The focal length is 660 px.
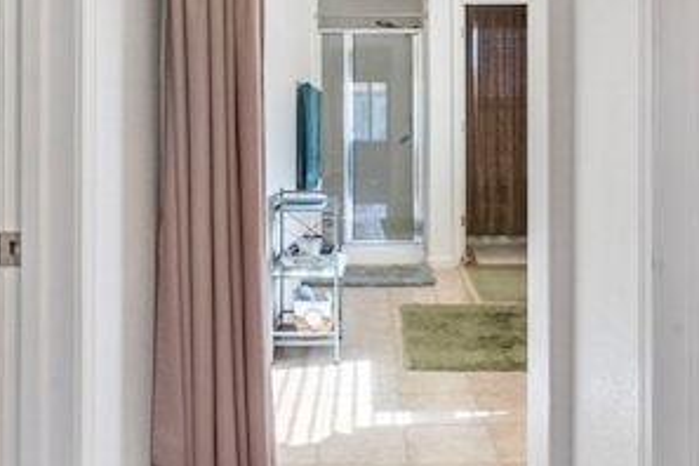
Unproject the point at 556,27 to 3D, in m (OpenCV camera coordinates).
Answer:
(0.47, -0.47, 1.44)

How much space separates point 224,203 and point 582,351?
83 cm

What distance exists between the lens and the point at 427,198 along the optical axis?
5263 millimetres

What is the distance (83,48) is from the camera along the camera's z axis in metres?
1.03

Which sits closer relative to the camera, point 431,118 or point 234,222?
point 234,222

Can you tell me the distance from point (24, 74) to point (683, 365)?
1.10 metres

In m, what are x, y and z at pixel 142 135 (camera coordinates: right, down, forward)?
(-0.43, -0.21, 1.36)

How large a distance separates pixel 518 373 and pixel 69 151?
2.48m

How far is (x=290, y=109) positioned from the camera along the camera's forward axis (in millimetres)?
4095

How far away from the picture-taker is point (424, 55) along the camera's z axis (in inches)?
206

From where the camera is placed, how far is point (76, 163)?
105 cm

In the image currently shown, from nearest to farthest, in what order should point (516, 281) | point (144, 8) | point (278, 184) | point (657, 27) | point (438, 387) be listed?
point (657, 27), point (144, 8), point (438, 387), point (278, 184), point (516, 281)

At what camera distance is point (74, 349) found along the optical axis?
1.10 m

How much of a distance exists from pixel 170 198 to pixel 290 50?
287 centimetres

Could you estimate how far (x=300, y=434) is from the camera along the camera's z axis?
2.57 meters

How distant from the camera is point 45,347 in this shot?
107 centimetres

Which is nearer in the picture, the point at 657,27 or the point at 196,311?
the point at 657,27

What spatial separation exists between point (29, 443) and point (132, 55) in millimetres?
702

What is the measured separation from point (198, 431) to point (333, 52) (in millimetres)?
4552

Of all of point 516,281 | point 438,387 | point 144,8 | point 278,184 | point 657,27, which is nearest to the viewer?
point 657,27

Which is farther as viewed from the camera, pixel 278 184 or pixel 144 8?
pixel 278 184

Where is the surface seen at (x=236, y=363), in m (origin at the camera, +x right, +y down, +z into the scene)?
(-0.24, 0.27, 1.47)

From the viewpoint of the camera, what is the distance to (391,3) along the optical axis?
18.4ft
